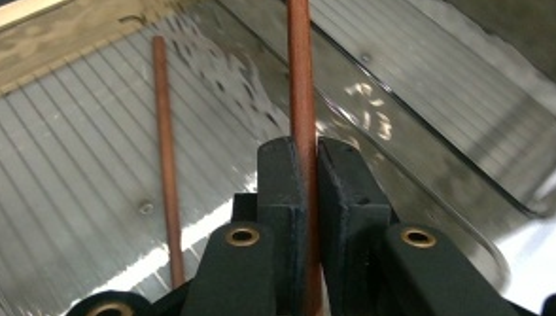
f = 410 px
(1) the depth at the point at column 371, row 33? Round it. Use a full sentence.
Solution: Measured from the camera, the point at column 371, row 33 is 30 cm away.
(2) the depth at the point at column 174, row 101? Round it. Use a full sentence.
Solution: Measured from the camera, the point at column 174, row 101 is 25 cm away.
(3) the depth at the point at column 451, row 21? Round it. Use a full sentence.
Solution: Measured from the camera, the point at column 451, row 21 is 31 cm away.
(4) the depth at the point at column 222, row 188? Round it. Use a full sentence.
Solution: Measured from the camera, the point at column 222, row 188 is 23 cm away.
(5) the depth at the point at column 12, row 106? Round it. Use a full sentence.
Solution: Measured from the camera, the point at column 12, row 106 is 23 cm away.
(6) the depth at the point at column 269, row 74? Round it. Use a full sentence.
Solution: Measured from the camera, the point at column 269, row 74 is 19 cm away.
